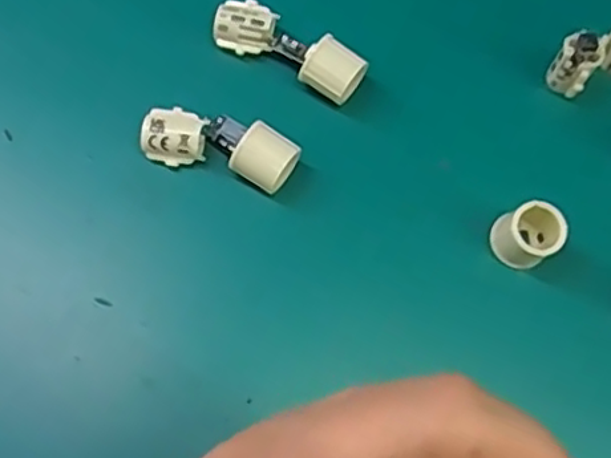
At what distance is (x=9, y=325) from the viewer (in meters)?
0.266

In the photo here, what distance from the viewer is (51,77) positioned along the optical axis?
30.2 cm

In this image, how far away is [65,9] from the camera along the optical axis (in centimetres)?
31.3

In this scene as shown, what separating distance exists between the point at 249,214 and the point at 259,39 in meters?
0.068

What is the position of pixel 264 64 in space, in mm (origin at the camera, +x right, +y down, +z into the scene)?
(-16, -63, 302)

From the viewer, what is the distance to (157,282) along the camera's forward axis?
278mm

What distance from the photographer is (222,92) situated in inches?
11.73

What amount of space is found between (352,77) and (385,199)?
46 millimetres

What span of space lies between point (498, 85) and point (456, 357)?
0.106m

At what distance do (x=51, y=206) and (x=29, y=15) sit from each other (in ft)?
0.279

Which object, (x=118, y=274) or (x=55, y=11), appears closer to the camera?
(x=118, y=274)

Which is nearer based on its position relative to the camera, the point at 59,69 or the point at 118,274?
the point at 118,274

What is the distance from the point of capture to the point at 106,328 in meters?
0.270

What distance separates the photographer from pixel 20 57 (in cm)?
30.4

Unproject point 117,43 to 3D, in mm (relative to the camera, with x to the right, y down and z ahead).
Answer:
(-74, -74, 307)

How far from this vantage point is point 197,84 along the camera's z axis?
0.300m

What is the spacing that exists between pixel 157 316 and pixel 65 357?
3.4cm

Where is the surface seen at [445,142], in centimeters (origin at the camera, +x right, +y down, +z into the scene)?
(5.2, -3.2, 29.7)

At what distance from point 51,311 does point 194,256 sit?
53 millimetres

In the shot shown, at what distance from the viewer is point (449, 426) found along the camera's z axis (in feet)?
0.463
